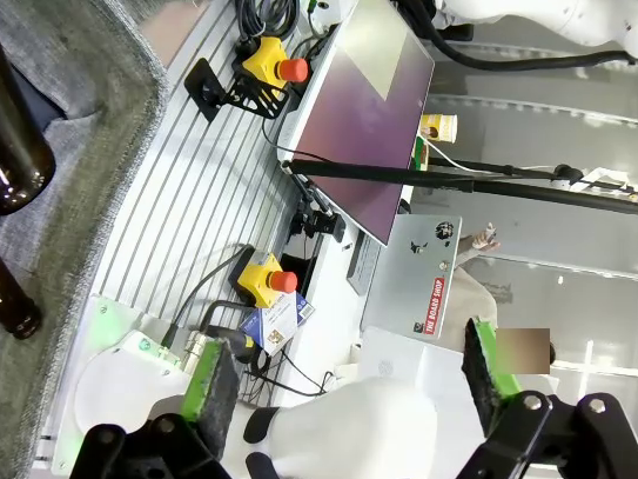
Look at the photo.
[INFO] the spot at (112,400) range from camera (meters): 0.468
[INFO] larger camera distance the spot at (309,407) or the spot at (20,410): spot at (309,407)
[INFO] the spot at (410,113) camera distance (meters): 1.051
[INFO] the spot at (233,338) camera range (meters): 0.700
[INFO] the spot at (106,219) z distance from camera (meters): 0.226
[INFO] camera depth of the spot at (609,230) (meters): 2.421
